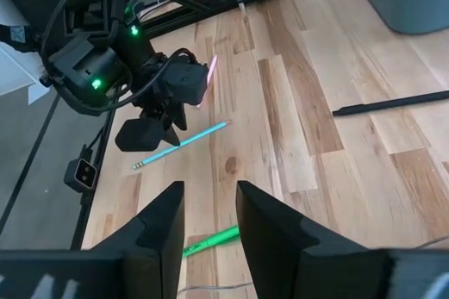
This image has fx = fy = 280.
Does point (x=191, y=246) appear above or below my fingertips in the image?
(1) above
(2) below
2
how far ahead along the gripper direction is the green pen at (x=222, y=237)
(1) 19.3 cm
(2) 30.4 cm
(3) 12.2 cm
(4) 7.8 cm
1
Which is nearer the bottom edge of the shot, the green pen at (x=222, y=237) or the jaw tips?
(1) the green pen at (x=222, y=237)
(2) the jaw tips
1
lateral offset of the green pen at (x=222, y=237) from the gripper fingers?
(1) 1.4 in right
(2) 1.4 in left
1
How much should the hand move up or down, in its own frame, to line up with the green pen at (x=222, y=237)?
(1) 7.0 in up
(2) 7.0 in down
2
